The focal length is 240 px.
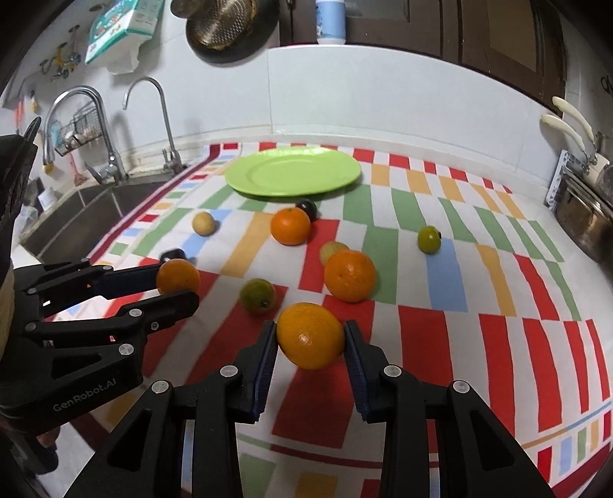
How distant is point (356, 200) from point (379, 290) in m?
0.155

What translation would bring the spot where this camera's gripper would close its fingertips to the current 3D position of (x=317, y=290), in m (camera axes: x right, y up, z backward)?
(0.005, 0.014, -0.066)

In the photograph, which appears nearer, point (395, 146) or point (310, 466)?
point (310, 466)

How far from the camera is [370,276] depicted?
6.65 inches

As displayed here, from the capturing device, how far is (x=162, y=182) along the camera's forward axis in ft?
1.490

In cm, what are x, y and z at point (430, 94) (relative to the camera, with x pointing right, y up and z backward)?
(23.8, 33.4, -33.2)

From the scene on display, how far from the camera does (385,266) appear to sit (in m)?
0.215

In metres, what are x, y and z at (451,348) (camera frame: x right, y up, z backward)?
(0.109, -0.065, -0.150)

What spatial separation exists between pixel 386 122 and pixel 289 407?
49.5 centimetres

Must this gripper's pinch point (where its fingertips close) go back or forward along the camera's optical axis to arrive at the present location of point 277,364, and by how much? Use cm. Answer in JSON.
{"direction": "forward", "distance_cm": 2.0}

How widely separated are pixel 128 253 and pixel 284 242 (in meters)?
0.209

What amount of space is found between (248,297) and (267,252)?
0.241ft

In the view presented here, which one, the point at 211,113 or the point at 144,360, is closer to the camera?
the point at 144,360

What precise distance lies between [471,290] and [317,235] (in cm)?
16.9

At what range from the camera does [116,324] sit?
73mm

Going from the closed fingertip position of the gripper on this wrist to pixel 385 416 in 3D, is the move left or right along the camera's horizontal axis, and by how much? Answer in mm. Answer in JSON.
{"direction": "right", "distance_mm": 24}

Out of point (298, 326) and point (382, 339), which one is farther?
point (382, 339)

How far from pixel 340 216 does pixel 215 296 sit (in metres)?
0.168

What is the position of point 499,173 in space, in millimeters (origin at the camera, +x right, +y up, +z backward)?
(427, 203, -375)

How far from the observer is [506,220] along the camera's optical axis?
287mm

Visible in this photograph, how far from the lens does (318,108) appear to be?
1.348 ft

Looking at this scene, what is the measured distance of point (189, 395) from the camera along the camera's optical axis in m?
0.065

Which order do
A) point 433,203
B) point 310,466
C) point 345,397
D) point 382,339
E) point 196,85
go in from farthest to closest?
point 196,85
point 433,203
point 382,339
point 345,397
point 310,466

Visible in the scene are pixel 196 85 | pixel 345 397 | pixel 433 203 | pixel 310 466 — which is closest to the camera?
pixel 310 466

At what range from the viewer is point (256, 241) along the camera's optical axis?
245 millimetres

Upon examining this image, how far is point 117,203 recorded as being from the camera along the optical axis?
1.313 feet

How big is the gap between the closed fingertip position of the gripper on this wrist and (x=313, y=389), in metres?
0.044
